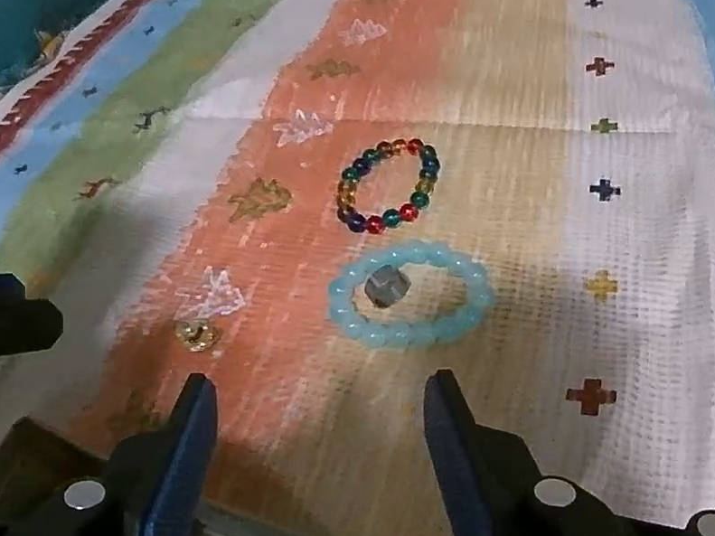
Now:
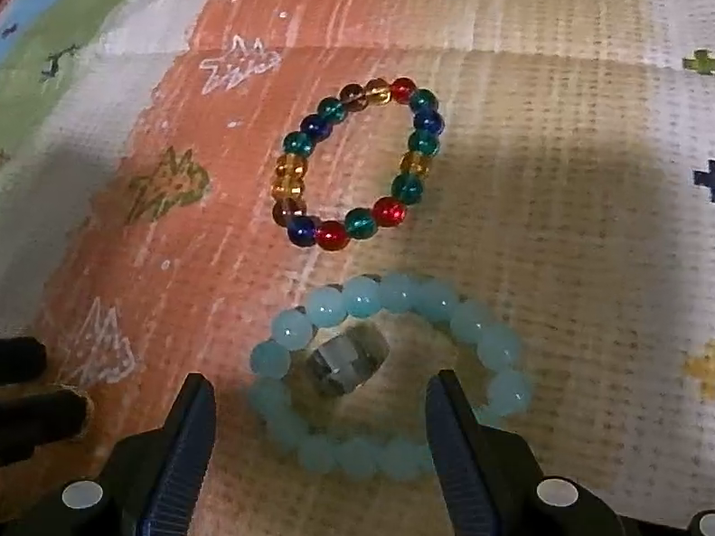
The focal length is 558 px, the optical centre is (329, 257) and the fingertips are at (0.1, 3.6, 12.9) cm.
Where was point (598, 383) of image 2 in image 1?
[534, 296]
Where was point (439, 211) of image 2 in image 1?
[438, 211]
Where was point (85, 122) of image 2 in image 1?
[184, 161]
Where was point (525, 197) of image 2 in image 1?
[489, 204]
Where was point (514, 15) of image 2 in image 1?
[486, 102]
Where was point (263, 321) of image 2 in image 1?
[335, 272]
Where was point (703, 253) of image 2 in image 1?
[593, 228]
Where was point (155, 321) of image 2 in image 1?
[258, 277]
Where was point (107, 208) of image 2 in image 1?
[211, 214]
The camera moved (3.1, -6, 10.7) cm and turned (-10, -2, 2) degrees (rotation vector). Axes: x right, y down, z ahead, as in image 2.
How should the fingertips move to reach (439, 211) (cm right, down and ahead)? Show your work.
In image 1: (438, 211)
Lens distortion: small
With the camera's turn undone = (438, 211) rotated by (10, 2, -2) degrees = (459, 105)
Disparity in y = 105 - 211 = -106 px
Pixels from centre = 105 - 257 = -152 px
Depth = (focal length * move down - pixels from centre * move ahead) / disparity = (558 * (-6) - (-152) * 10.7) / (-106) = (-3348 - (-1626.4)) / (-106) = -1721.6 / (-106) = 16.2 cm
Right of the camera = (x - centre x) * depth / focal length = (439 - 329) * 16.2 / 558 = 3.2 cm
Down from the camera = (y - centre y) * depth / focal length = (211 - 257) * 16.2 / 558 = -1.3 cm
Offset = (right, down, depth) - fingertips = (3.2, -1.3, 16.2) - (0.1, 3.6, 12.9) = (3.1, -4.9, 3.3) cm
If I closed now, would that point be between the fingertips? no
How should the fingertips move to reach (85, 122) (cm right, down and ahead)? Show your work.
In image 1: (184, 161)
Lens distortion: too large to triangulate
Depth ≈ 25.4 cm
Right of the camera ≈ -12.2 cm
Down from the camera ≈ -6.7 cm
Offset = (right, down, depth) - fingertips = (-12.2, -6.7, 25.4) - (0.1, 3.6, 12.9) = (-12.3, -10.3, 12.5) cm
If I closed now, would that point be between the fingertips? no
